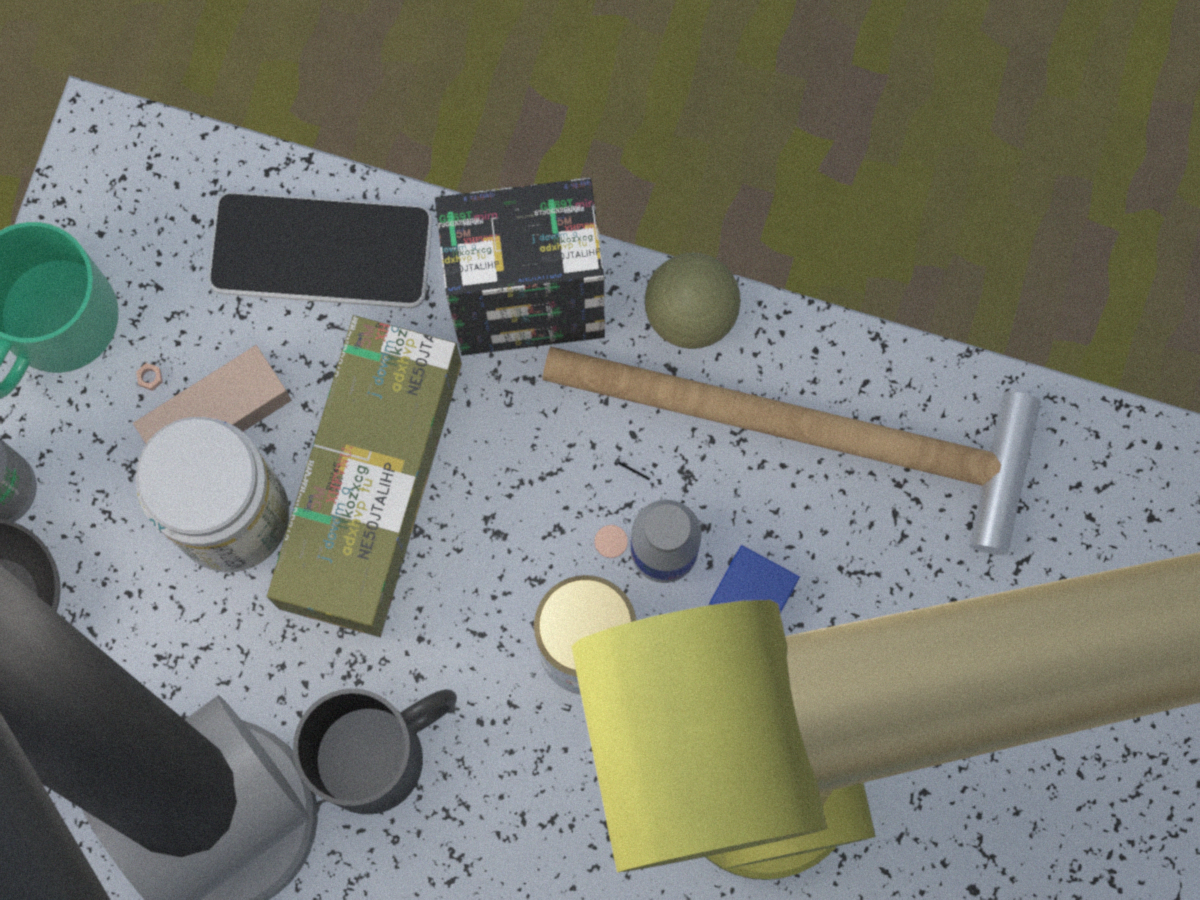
Measured from the camera, the nut near column 146, row 369 is 1.72 m away.
The distance between the camera and the coin near column 611, row 541 comes out to 1.70 m.
The distance between the lens and the spot at column 87, row 808 is 1.36 m.
The camera sees the spot at column 19, row 298 at a depth of 1.73 m.
The distance from the camera to the can near column 575, row 620 is 1.57 m.
The z-distance from the camera to the jar near column 212, row 494 is 1.55 m.
